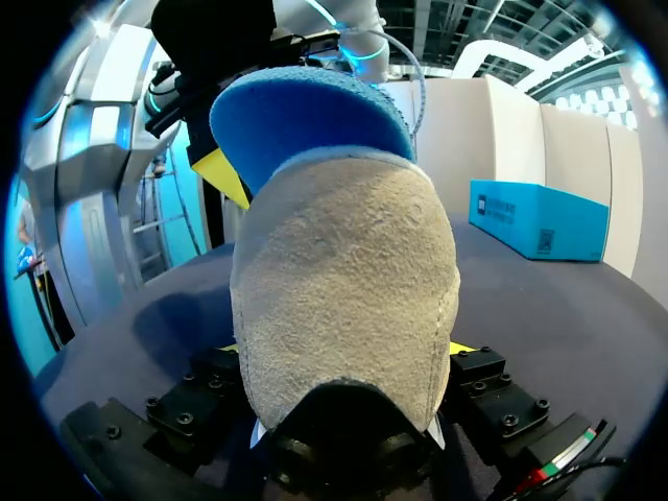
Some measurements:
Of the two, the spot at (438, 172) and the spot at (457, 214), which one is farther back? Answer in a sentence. Measured from the camera, the farther of the spot at (438, 172) and the spot at (457, 214) is the spot at (438, 172).
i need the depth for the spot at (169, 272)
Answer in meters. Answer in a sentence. Relative to the camera, the spot at (169, 272) sits at a depth of 0.29 metres.
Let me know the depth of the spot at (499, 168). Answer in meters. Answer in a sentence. The spot at (499, 168) lies at roughly 1.28 metres from the camera.
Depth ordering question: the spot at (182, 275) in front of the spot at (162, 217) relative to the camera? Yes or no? yes
